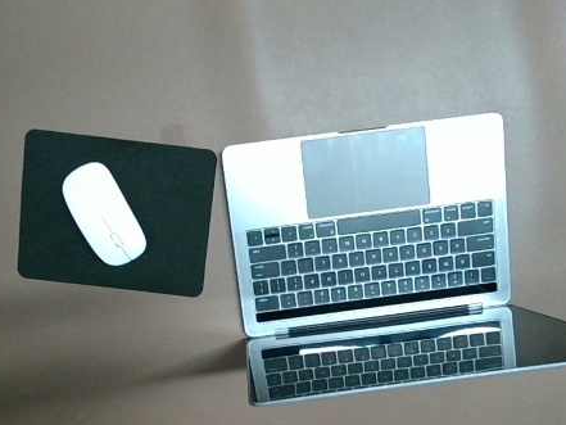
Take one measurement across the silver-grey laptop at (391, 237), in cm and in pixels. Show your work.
Actual span ≈ 30.2 cm
Edge pixels: (234, 258), (506, 222)
Span in pixels = √((506 − 234)² + (258 − 222)²) = 274 px
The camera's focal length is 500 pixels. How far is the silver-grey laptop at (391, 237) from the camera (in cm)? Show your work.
Distance = focal length × actual span / span in pixels = 500 × 30.2 / 274 = 55.1 cm
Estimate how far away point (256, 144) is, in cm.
52.9
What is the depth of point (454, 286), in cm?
55.6
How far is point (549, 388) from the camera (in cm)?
57.9
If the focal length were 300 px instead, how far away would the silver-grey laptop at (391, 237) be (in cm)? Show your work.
Distance = focal length × actual span / span in pixels = 300 × 30.2 / 274 = 33.1 cm
